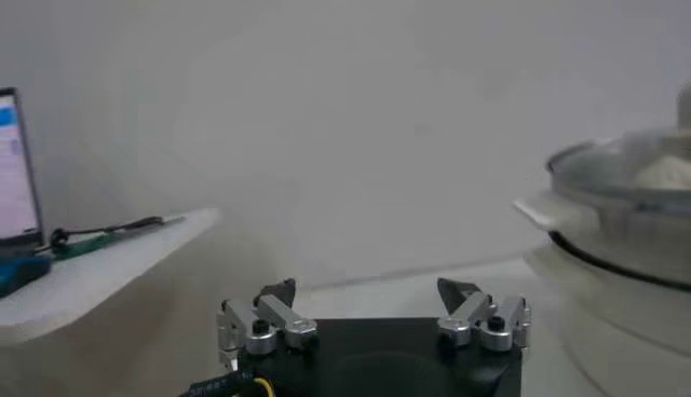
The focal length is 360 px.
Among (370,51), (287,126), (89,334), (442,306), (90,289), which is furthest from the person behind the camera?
(89,334)

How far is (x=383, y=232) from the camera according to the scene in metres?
0.68

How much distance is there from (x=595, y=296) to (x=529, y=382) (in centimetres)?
12.8

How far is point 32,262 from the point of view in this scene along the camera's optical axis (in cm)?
39.0

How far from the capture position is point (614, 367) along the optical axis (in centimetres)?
31.2

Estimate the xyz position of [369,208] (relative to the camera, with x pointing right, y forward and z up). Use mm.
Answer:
(46, 672, -8)

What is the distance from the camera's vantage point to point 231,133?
2.177ft

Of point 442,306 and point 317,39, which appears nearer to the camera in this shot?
point 442,306

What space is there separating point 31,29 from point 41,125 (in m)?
0.17

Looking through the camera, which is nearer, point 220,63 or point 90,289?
point 90,289

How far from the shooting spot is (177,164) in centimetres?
69.0

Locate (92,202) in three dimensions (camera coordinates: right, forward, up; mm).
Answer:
(-523, 730, 4)

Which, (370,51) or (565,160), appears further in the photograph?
(370,51)

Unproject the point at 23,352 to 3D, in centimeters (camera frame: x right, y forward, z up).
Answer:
(-77.4, 84.9, -35.5)

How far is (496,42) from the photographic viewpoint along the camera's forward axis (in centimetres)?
58.2

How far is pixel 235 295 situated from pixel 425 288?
1.295 ft

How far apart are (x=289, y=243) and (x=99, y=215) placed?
404 mm

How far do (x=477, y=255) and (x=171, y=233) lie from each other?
0.53 metres

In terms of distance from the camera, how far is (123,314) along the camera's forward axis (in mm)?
791

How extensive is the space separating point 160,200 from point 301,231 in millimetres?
293

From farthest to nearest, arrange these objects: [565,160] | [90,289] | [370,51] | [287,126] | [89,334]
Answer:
[89,334]
[287,126]
[370,51]
[565,160]
[90,289]

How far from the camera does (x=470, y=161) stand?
63.3 centimetres

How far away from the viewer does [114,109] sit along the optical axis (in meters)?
0.68
